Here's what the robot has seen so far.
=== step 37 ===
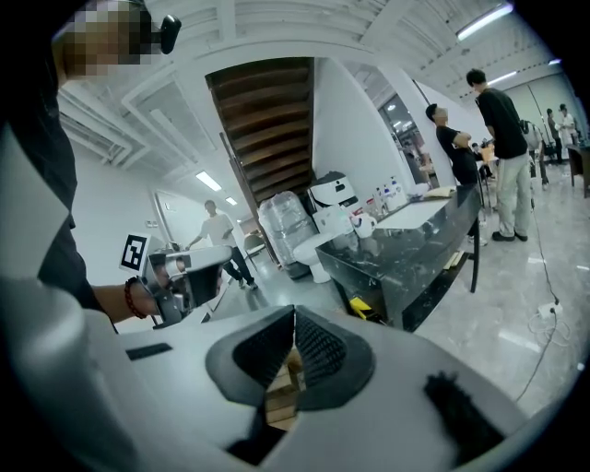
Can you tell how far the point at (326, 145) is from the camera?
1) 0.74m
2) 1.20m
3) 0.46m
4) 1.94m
4
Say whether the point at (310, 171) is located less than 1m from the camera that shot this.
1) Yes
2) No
2
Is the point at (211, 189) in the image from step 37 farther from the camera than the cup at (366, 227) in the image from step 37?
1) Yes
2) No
1
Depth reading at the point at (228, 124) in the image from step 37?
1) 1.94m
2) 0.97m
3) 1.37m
3
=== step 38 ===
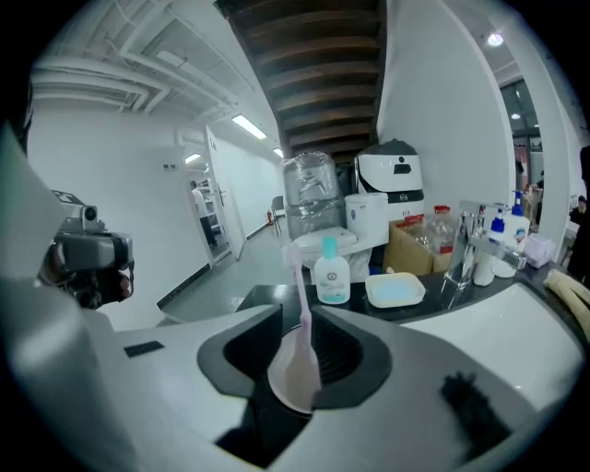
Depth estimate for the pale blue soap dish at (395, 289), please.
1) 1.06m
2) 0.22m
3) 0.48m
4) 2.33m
2
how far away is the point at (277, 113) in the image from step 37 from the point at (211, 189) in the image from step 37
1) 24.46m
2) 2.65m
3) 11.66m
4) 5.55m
2
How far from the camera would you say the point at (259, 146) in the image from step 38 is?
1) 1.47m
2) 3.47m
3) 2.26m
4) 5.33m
2
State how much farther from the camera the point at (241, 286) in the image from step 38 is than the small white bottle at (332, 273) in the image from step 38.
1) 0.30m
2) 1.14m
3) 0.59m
2
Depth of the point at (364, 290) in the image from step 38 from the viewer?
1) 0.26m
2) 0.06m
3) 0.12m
1
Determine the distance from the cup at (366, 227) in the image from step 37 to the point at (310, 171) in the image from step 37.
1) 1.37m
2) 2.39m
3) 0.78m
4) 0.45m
2
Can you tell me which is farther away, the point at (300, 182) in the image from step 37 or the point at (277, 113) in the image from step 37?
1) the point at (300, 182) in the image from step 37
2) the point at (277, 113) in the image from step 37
1
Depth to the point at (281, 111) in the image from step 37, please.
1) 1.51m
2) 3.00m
1
